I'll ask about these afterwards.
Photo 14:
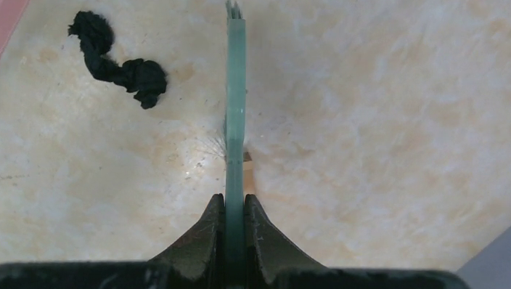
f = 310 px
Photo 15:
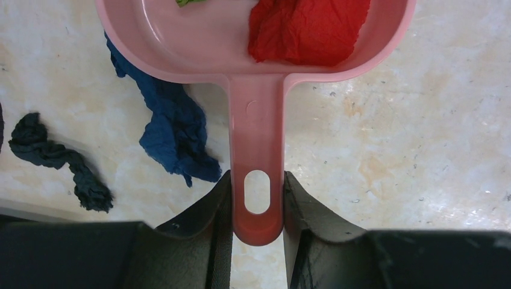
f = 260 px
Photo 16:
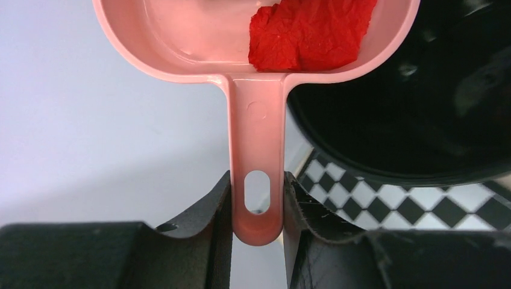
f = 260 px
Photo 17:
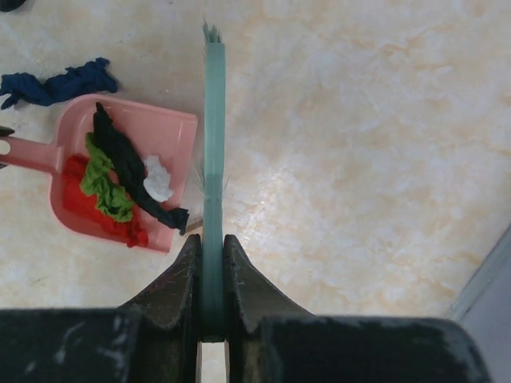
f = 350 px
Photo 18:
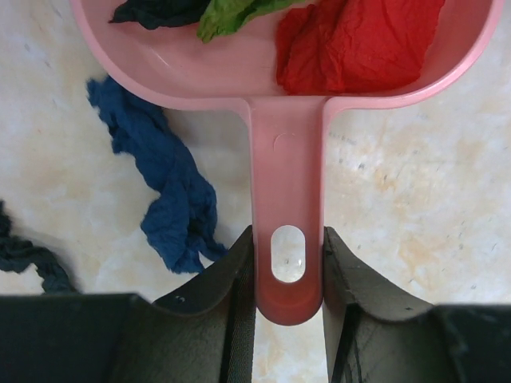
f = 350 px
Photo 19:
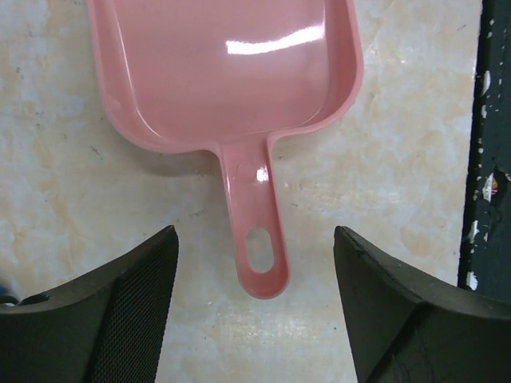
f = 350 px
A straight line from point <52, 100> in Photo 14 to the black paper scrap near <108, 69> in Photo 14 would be 5.8 centimeters long.
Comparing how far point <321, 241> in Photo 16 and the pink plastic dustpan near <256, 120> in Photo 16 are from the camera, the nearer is point <321, 241> in Photo 16.
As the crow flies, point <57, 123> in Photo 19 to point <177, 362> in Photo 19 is 16.4 centimeters.
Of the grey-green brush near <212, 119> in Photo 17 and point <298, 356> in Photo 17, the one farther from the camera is the grey-green brush near <212, 119> in Photo 17.
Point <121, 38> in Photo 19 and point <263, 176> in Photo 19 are 11.8 centimeters apart.
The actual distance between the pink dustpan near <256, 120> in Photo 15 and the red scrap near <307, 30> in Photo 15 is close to 5.0 centimeters.
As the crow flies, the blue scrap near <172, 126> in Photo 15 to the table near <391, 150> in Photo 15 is 14.3 centimeters.
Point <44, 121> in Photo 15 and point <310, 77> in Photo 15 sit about 19.3 centimeters from each other.
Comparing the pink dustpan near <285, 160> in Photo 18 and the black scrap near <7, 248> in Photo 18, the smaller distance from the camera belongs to the pink dustpan.
